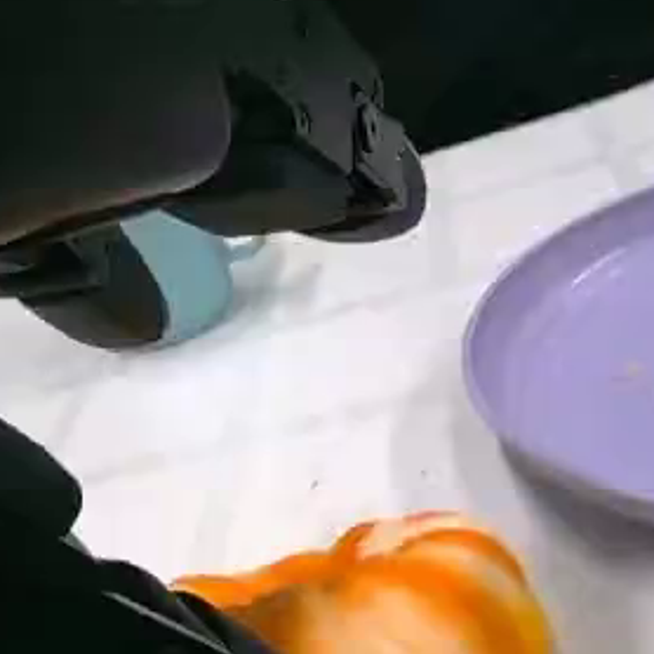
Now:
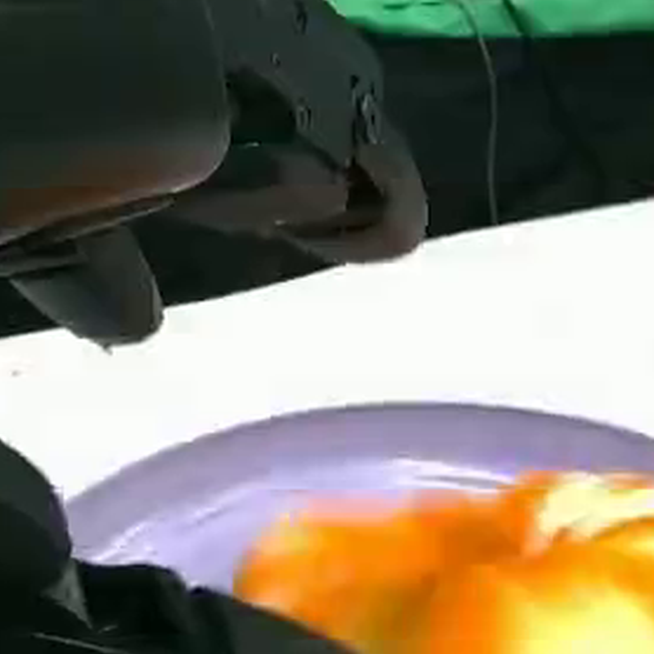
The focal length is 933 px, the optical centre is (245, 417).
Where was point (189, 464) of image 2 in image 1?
[649, 213]
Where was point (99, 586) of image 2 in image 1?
on the gripper
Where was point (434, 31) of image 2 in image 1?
out of view
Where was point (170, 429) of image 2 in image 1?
[597, 206]
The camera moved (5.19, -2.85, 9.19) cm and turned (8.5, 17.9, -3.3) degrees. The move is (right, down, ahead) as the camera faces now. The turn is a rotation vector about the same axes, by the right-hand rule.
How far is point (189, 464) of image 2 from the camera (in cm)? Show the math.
In image 1: (649, 213)
Lens distortion: small
Without the rotation = (649, 213) rotated by (-8.5, -17.9, 3.3) degrees = (337, 379)
Parallax in x = 337 − 189 = 148 px
Pixels from centre = 337 − 245 = 92 px
Depth = (focal length × move right − pixels from centre × move ahead) / parallax = (933 × 5.19 − 92 × 9.19) / 148 = (4842.27 − 845.48) / 148 = 3996.79 / 148 = 27.0 cm
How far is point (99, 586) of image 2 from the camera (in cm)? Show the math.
In image 1: it moves with the camera, so can't triangulate
Depth by eye ≈ 10.8 cm
